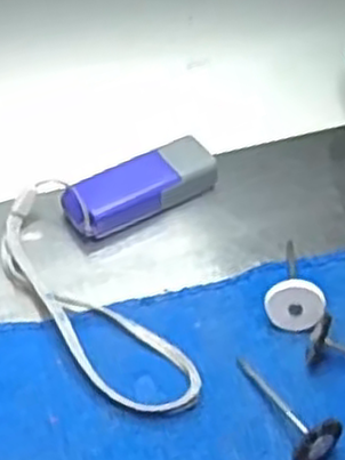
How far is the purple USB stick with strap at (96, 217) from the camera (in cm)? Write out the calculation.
Endpoints: (167, 143), (167, 415)
Physical span ≈ 9.9 cm
Span in the image = 415 - 143 = 272 px
Focal length ≈ 830 px
Distance = focal length * physical span / span in the image = 830 * 9.9 / 272 = 30.2 cm
